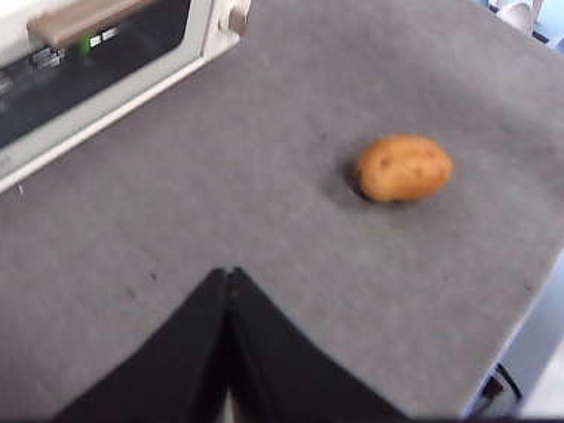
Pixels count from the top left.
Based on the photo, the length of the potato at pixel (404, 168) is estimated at 8.9 cm.
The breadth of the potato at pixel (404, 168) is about 6.2 cm.
